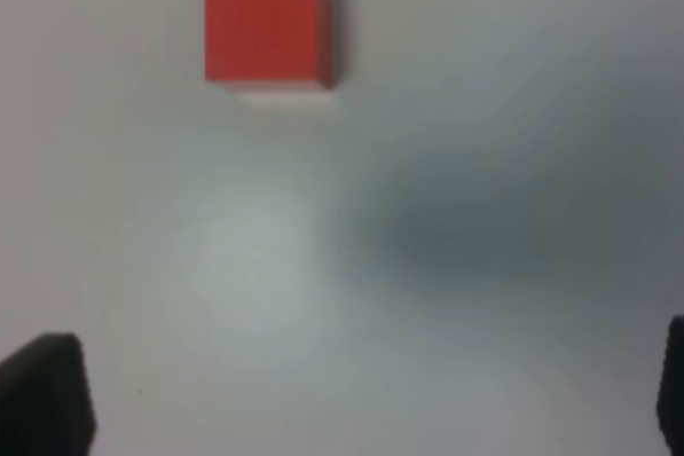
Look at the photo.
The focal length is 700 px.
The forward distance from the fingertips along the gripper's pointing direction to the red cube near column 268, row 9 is 15.0 centimeters.
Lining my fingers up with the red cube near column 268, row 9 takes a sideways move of 2.5 centimeters to the left.
